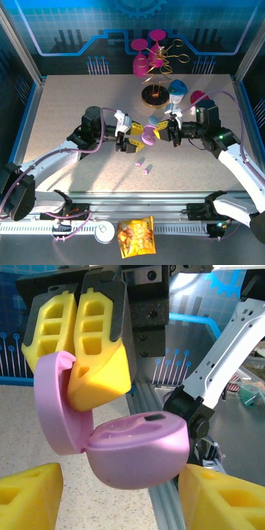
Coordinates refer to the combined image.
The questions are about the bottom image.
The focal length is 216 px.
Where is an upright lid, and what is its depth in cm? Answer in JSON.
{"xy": [54, 408], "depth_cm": 6.4}
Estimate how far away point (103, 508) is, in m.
0.355
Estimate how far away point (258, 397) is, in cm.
71.2
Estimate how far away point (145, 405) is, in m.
0.633
